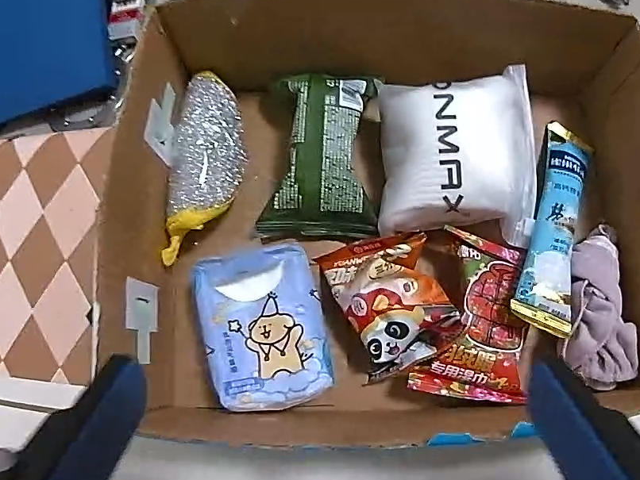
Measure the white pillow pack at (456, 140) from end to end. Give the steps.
Physical size ~ 9.3 cm
Edge pixels: (456, 225), (457, 83)
Size in pixels = sqrt((457 - 456)**2 + (225 - 83)**2) = 142 px
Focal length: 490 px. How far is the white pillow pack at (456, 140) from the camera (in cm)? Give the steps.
Distance from the camera = focal length * physical size / size in pixels = 490 * 9.3 / 142 = 32.1 cm
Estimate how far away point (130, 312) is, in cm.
25.7
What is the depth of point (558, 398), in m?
0.096
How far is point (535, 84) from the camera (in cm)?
35.2
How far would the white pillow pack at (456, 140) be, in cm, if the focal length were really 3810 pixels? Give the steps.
Distance from the camera = focal length * physical size / size in pixels = 3810 * 9.3 / 142 = 249.5 cm
